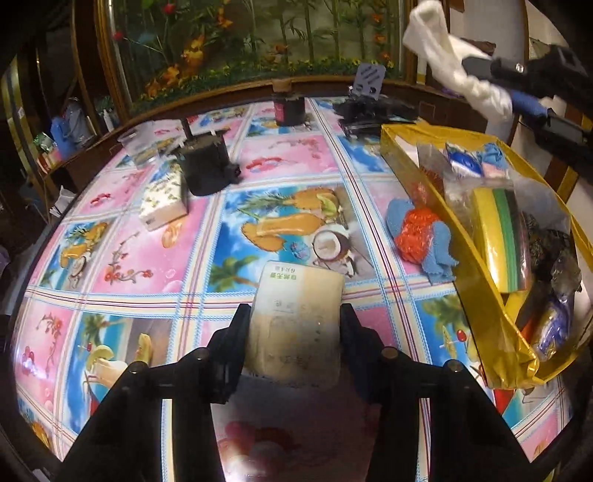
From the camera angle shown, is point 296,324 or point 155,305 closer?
point 296,324

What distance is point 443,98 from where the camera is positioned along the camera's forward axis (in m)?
0.924

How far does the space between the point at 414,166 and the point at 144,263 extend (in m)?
0.278

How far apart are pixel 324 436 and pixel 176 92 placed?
60.79 inches

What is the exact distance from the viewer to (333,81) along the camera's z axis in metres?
1.002

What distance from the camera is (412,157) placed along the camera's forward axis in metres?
0.271

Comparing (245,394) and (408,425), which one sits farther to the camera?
(245,394)

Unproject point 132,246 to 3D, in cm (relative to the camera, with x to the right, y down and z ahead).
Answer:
(-17.9, -0.4, 20.5)

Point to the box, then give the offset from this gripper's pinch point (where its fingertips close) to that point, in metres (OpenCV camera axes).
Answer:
(478,267), offset (0.118, -0.023, -0.019)

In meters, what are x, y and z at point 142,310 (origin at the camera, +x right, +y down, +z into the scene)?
(-0.127, 0.051, 0.154)

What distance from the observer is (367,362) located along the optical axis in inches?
2.82

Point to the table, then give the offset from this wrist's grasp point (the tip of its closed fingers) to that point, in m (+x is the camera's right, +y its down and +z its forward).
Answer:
[156,256], offset (-0.134, -0.028, 0.061)

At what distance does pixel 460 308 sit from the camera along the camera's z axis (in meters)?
0.135

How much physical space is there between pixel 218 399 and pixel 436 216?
0.575 ft

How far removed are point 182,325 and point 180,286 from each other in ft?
0.116

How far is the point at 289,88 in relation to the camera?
332mm

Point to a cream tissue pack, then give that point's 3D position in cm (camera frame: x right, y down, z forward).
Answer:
(297,319), at (0.1, 3.4, 10.9)

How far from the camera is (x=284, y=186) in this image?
24.3 cm

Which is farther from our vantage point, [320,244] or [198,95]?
[198,95]

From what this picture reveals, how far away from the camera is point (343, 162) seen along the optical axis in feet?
0.889

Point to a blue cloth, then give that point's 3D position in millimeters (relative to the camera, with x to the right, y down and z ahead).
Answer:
[439, 248], at (101, -1, 137)
